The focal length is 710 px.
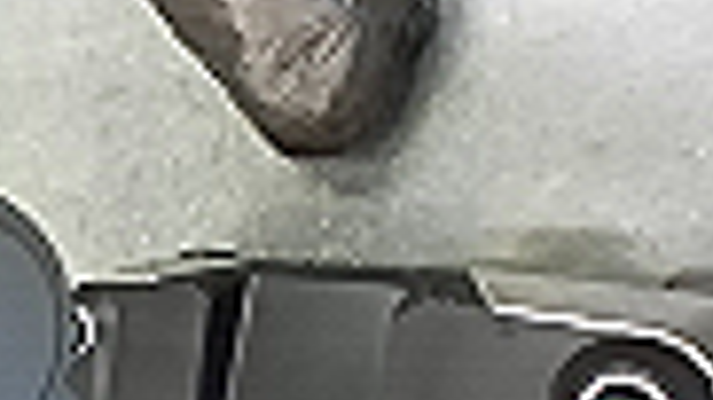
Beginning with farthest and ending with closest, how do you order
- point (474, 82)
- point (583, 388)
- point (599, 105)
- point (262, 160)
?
1. point (262, 160)
2. point (474, 82)
3. point (599, 105)
4. point (583, 388)

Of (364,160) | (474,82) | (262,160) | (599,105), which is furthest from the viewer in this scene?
(262,160)

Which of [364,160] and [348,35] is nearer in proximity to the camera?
[348,35]

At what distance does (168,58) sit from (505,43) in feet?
1.694

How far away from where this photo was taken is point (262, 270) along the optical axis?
679 millimetres

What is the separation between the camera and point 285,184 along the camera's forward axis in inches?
36.04

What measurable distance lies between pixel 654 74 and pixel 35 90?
1000 millimetres

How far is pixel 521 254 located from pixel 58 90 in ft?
2.769

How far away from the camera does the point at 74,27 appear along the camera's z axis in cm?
117.9

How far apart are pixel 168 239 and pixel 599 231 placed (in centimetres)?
61.4

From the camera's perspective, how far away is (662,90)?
0.687m

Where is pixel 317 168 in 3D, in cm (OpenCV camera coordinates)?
(-4.9, -3.8, 89.1)

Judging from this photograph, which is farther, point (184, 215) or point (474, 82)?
point (184, 215)

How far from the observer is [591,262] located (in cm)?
70.7

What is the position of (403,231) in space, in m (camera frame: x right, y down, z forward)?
(0.054, 0.037, 0.821)

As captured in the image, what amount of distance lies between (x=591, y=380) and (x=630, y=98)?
0.364 metres

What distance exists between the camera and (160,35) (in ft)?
3.479

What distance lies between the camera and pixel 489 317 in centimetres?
48.3

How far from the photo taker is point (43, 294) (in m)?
0.308

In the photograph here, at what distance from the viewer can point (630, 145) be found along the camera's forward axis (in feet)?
2.291

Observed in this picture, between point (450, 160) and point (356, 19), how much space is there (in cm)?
19.0

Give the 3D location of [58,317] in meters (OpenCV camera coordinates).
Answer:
(-0.135, 0.053, 0.314)

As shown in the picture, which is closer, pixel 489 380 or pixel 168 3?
pixel 489 380
